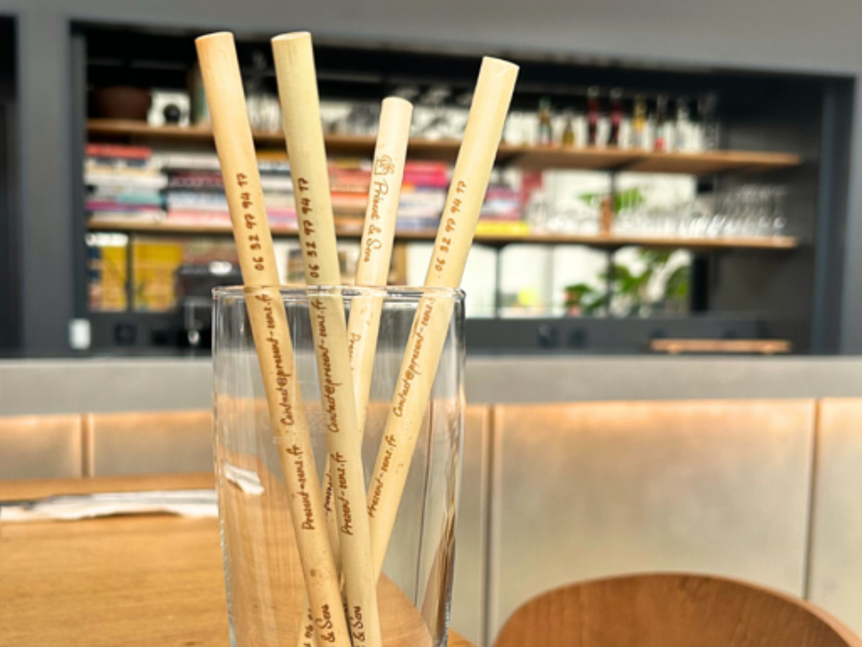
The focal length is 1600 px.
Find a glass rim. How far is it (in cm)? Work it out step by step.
Pixel: (343, 288)
Endpoints: (212, 288), (464, 291)
Size in the image = √((464 - 212)² + (291 - 288)²) = 252 px
True size ≈ 7.0 cm
Distance from the camera = focal length · true size / size in the image = 1600 · 7.0 / 252 = 44.4 cm
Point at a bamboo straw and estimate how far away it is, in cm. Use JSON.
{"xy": [288, 426], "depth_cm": 45.3}
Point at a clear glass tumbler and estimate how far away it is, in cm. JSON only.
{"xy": [279, 570], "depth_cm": 45.9}
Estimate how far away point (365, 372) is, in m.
0.457
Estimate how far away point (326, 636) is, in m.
0.459
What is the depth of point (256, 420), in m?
0.457
